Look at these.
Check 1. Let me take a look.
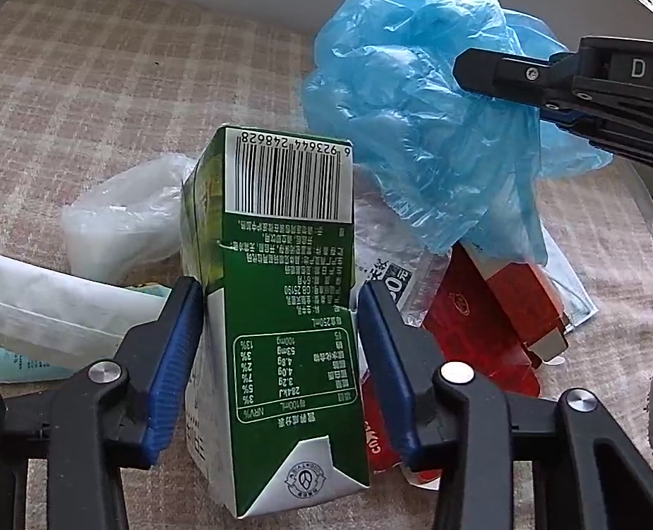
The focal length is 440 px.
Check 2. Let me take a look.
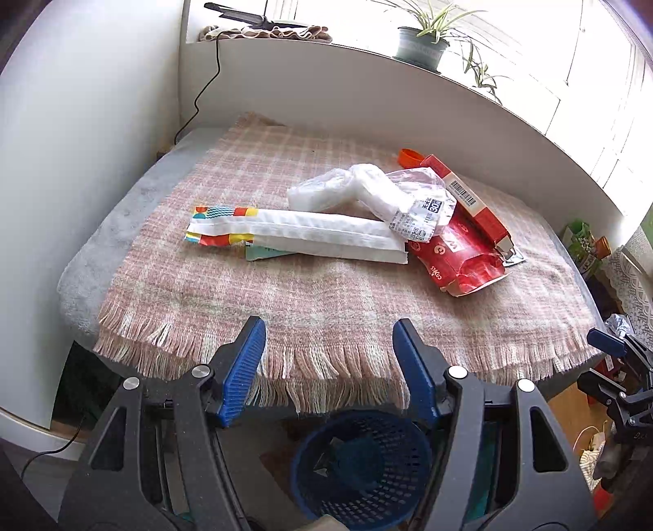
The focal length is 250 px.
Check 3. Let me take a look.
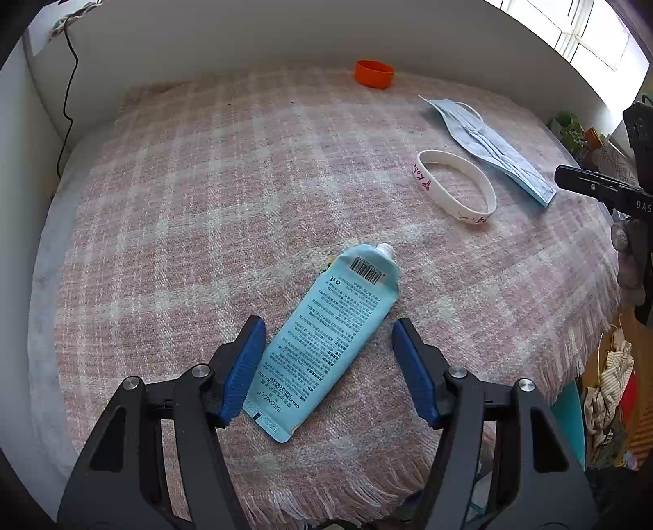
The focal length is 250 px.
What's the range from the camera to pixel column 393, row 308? about 12.4 centimetres
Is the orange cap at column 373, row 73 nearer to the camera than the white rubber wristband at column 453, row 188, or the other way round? the white rubber wristband
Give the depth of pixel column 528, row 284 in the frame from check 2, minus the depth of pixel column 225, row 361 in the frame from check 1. 17.3 centimetres
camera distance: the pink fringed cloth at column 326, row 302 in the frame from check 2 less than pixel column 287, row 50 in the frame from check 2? yes
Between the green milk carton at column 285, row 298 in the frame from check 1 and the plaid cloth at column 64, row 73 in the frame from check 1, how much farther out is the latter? about 12.7 centimetres
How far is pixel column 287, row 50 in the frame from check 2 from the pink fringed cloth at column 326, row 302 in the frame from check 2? about 42.9 centimetres
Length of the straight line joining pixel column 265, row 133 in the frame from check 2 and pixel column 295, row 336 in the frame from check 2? about 37.8 centimetres
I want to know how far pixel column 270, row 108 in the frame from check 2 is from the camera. about 41.1 centimetres
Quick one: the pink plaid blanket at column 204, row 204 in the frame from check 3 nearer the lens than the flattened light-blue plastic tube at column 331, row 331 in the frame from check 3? no
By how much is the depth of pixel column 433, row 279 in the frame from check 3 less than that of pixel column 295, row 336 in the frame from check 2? 4.6 centimetres
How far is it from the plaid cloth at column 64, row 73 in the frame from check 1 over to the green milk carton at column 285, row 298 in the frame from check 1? about 24.9 centimetres
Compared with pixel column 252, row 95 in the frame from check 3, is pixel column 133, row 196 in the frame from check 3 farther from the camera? no
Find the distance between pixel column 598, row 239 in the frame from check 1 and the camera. about 34.5 centimetres
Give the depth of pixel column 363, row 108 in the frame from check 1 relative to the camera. about 19.6 centimetres
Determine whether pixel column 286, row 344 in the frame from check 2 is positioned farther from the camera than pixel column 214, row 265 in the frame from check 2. no
